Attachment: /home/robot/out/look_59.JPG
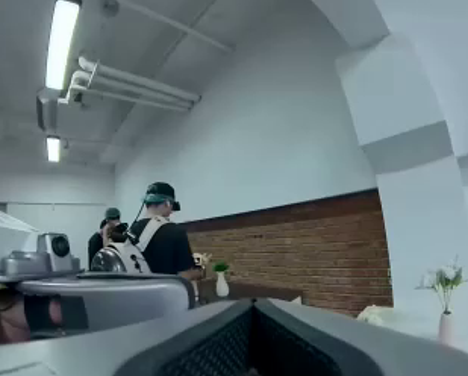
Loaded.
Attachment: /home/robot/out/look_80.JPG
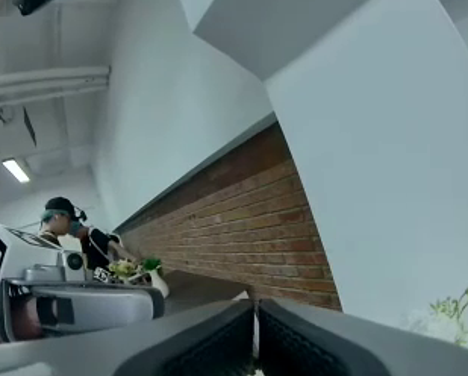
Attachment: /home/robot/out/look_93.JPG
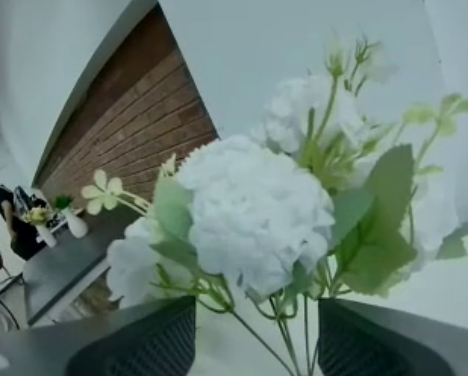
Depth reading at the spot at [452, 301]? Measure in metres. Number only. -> 0.21
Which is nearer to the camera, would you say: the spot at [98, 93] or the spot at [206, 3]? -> spot at [206, 3]
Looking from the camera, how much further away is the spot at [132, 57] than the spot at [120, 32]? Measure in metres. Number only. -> 0.14
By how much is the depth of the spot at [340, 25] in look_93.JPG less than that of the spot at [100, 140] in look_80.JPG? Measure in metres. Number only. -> 2.58
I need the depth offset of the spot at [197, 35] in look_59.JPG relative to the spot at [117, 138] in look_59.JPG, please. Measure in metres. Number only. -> -1.91
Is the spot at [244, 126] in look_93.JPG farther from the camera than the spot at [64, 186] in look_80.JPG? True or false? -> False
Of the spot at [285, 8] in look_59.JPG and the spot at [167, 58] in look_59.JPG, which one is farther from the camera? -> spot at [167, 58] in look_59.JPG
